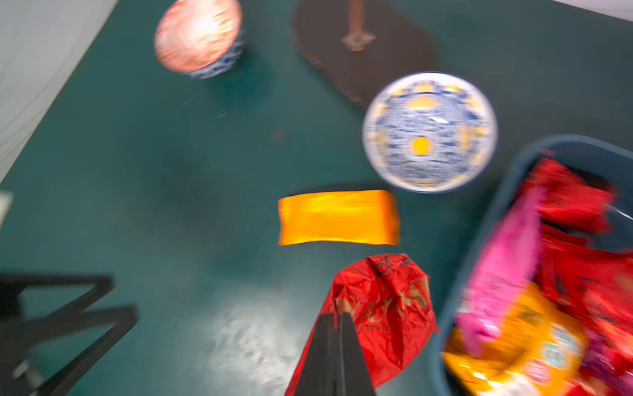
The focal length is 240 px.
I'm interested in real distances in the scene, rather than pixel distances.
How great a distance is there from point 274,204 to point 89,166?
32.3cm

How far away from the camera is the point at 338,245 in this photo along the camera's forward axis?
11.83 inches

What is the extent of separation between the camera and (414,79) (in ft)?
0.835

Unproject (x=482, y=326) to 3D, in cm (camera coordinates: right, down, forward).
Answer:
(12.5, 9.1, 18.4)

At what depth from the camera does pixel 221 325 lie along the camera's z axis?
0.308 m

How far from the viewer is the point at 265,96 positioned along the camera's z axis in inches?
14.26

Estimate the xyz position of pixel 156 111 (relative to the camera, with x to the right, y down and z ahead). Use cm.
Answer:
(-25.8, -13.0, 39.5)

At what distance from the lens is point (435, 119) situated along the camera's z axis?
272 mm

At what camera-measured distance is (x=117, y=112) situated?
410 millimetres

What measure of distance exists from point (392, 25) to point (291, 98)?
0.519 ft

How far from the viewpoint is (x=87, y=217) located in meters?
0.379

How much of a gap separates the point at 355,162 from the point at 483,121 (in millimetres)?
141

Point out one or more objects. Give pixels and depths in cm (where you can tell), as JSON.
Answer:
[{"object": "storage box", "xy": [497, 213], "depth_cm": 21.4}, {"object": "blue-patterned bowl", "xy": [429, 130], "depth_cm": 27.8}, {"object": "crinkled red tea bag", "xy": [388, 304]}]

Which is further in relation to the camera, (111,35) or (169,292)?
(111,35)

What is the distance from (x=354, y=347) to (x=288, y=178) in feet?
0.881

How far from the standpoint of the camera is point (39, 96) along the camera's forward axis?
16.55 inches

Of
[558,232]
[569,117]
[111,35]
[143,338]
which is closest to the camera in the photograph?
[558,232]

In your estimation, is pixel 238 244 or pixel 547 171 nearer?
pixel 547 171
